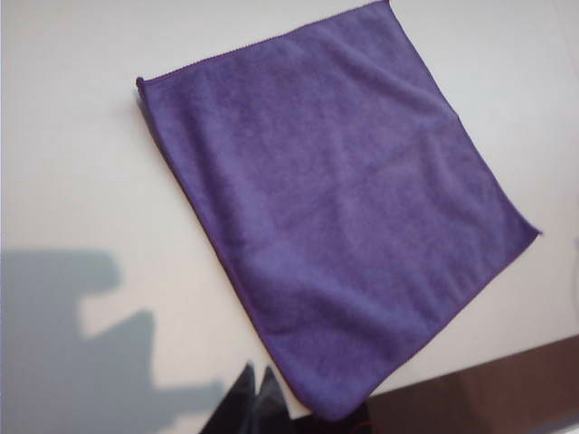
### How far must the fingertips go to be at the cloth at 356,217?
The gap is 0.279 m.

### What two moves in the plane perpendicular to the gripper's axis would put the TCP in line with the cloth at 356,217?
The gripper should go 0.060 m to the right and 0.097 m down.

